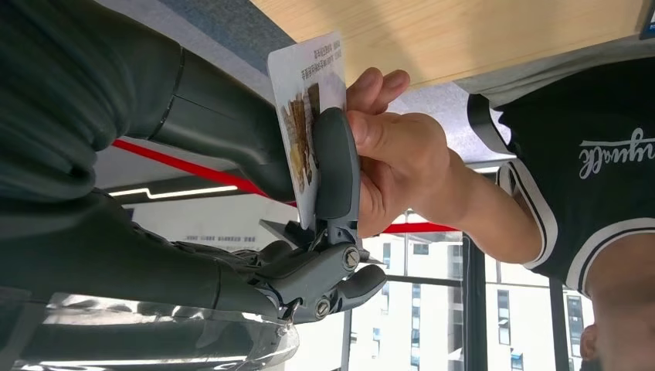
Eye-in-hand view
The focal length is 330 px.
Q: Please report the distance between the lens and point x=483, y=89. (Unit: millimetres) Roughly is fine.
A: The camera is 804 mm from point x=483, y=89.
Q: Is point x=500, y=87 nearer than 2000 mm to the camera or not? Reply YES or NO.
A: YES
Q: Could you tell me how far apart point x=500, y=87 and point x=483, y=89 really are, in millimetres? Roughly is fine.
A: 42 mm
